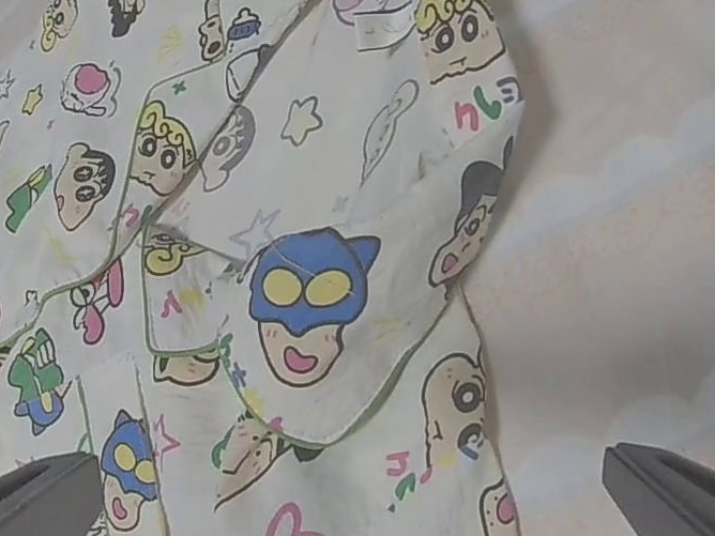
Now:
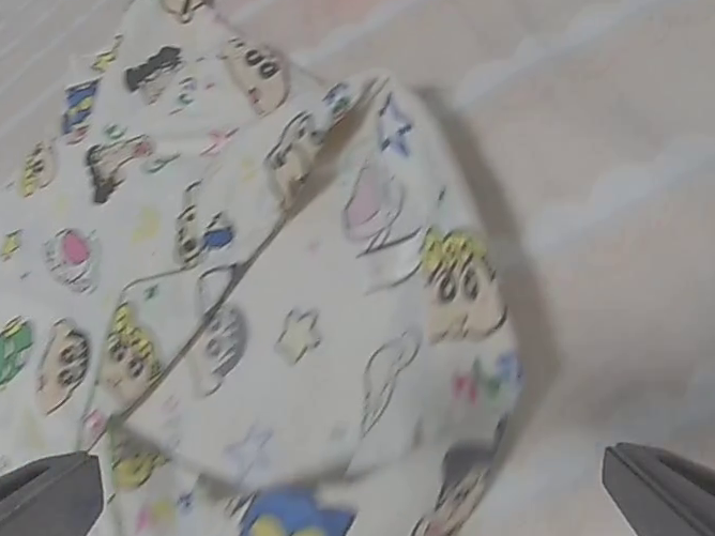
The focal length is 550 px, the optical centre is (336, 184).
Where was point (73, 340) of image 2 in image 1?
[90, 159]
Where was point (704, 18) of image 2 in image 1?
out of view
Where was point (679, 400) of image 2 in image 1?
[669, 139]
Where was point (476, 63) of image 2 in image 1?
out of view
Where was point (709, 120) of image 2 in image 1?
out of view
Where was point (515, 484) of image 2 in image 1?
[514, 227]
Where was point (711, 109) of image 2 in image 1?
out of view
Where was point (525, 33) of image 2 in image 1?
out of view
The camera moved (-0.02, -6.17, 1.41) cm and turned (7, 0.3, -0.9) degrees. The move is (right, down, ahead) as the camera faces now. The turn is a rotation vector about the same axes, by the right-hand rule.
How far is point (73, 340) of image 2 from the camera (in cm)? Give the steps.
In image 1: (90, 159)
Lens distortion: too large to triangulate
Depth ≈ 28.8 cm
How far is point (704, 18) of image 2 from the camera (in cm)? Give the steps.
In image 1: out of view, so can't triangulate
Depth ≈ 20.3 cm
